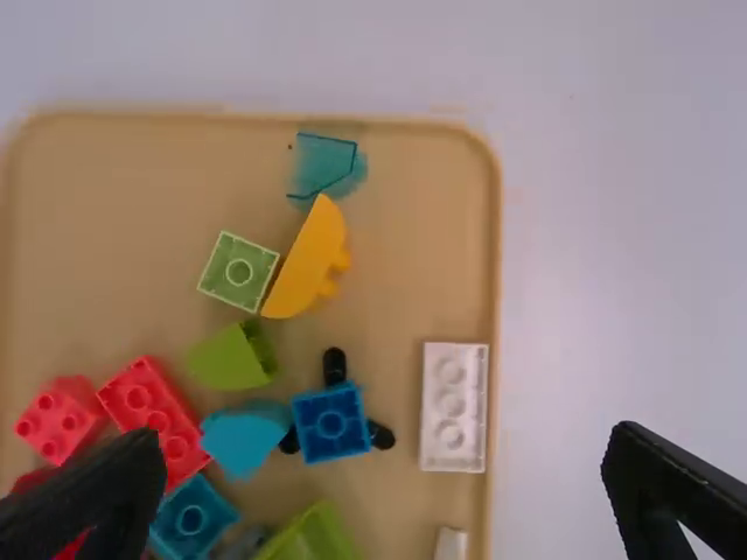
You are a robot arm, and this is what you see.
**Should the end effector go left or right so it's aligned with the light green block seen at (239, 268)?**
left

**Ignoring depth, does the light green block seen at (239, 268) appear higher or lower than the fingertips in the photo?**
higher

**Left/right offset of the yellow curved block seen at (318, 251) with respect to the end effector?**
left 3.2 cm

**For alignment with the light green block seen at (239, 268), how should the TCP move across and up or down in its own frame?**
left 7.2 cm, then down 2.0 cm

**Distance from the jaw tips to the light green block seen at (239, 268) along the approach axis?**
~13.7 cm

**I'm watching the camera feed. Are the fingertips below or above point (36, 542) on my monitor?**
above

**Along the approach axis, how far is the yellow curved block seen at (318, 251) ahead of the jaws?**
~13.2 cm

